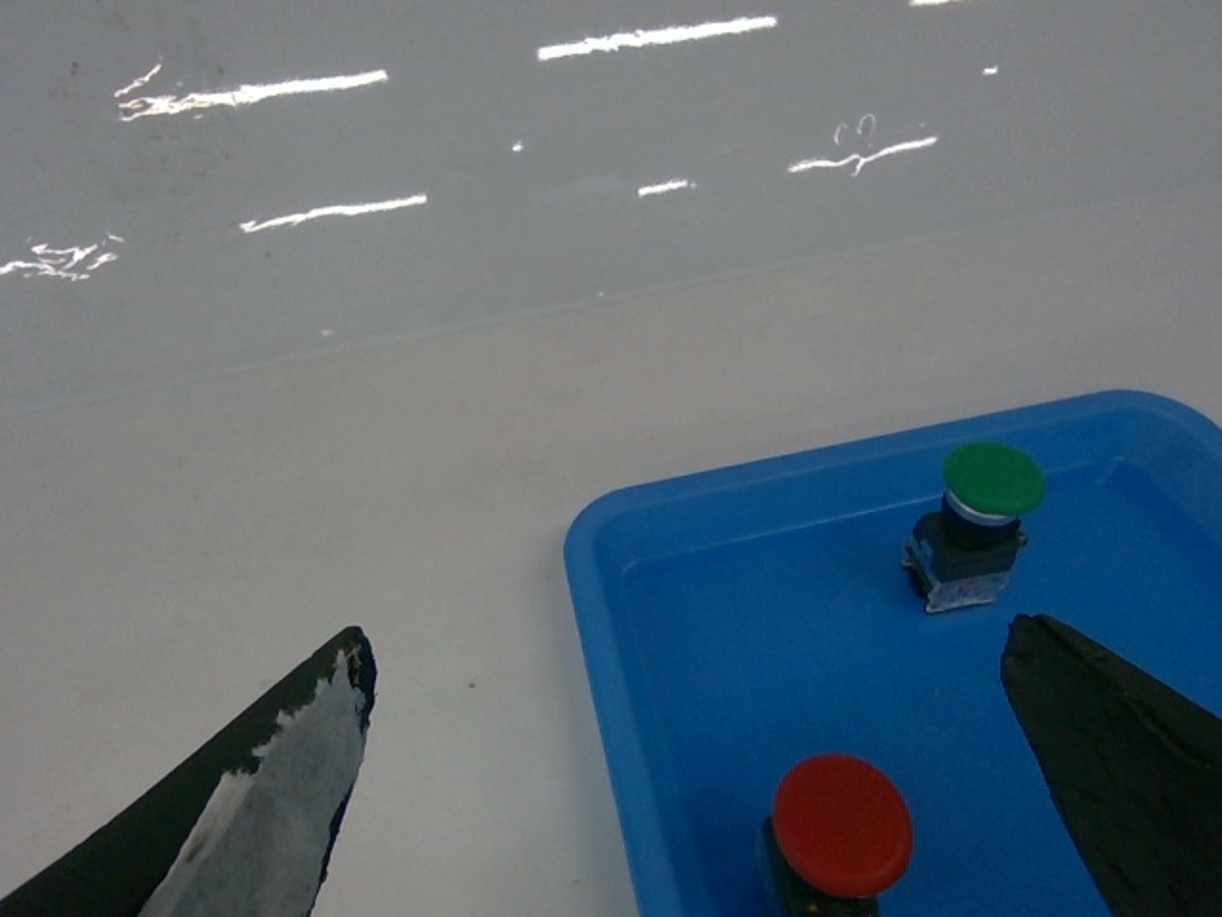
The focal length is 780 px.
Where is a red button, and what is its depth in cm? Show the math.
Position in the image: (841, 824)
Opposite edges: (798, 872), (889, 780)
Apparent size = √((889 - 798)² + (872 - 780)²) = 129 px
Physical size ≈ 3.7 cm
Depth = focal length · physical size / apparent size = 780 · 3.7 / 129 = 22.4 cm
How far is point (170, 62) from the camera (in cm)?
43.6
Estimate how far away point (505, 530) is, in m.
0.396
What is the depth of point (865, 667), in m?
0.325
